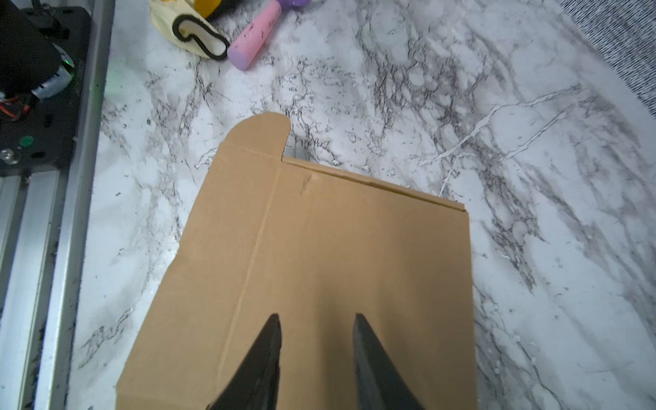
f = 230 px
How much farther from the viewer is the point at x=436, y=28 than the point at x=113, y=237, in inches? Looks like 5.9 inches.
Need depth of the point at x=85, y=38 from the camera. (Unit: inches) It's roughly 10.0 inches from the lens.
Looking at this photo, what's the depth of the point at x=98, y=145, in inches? I'd estimate 8.7 inches.
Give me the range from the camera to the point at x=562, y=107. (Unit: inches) Roughly 12.3 inches from the viewpoint.
